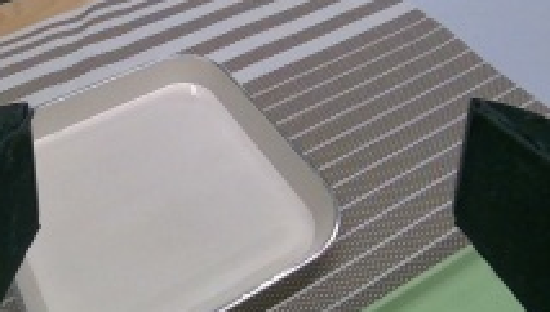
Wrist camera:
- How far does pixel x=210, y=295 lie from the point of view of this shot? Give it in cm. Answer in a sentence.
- The depth is 26.0cm.
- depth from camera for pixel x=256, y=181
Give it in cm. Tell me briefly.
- About 30.1cm from the camera.
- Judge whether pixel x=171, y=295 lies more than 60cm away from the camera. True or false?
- false
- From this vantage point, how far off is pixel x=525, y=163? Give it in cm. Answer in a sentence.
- I'd say 8.7cm.
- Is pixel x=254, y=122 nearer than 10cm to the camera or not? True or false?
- false
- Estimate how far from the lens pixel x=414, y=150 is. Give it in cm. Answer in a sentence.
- It's roughly 32.7cm from the lens.
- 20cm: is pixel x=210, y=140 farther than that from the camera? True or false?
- true
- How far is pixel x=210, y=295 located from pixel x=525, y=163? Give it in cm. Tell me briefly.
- roughly 19.5cm
